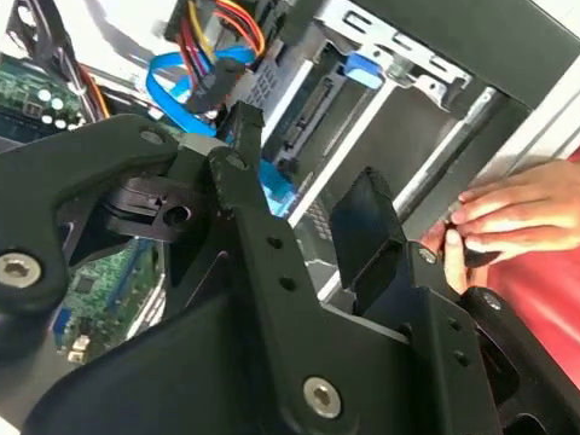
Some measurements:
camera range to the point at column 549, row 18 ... 20.2 cm
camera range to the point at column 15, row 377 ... 6.3 cm
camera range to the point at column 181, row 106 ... 19.3 cm
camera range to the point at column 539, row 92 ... 22.4 cm
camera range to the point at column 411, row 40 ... 19.7 cm
